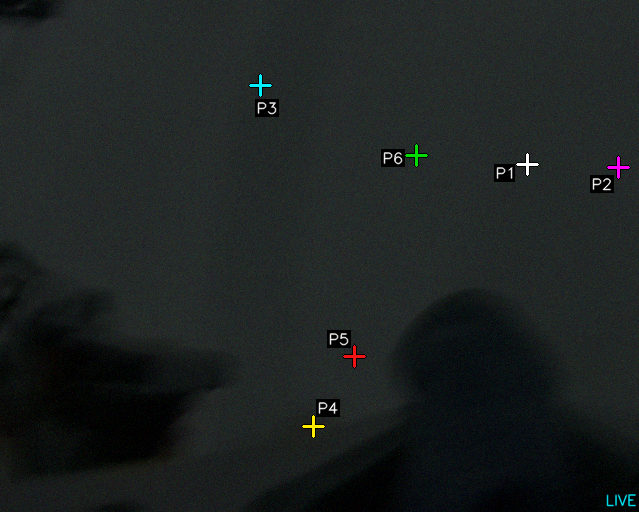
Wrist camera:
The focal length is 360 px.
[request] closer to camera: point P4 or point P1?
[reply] Point P1.
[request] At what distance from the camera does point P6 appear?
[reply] Roughly 60.6 cm.
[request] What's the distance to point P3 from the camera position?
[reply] Roughly 81.3 cm.
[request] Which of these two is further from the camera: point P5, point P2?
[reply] Point P5.
